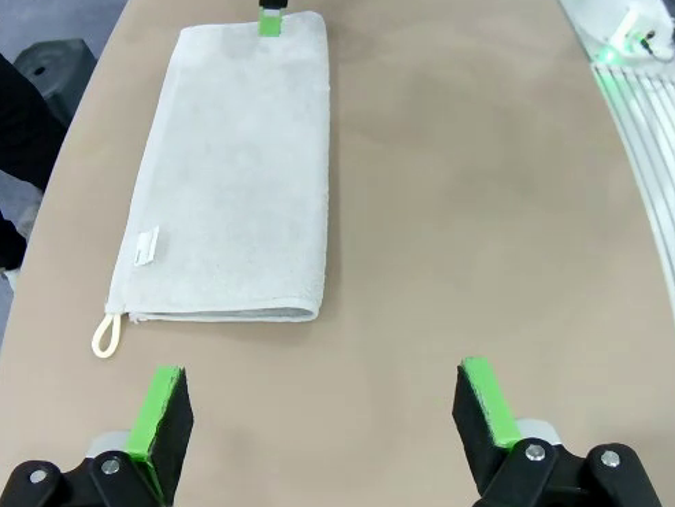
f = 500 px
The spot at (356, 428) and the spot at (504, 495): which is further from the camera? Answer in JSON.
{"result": "spot at (356, 428)"}
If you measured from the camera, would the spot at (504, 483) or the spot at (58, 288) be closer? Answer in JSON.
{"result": "spot at (504, 483)"}
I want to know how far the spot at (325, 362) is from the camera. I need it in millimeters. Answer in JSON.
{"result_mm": 364}
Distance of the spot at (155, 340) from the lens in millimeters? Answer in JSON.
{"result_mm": 367}
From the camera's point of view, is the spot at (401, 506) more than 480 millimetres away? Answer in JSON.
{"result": false}
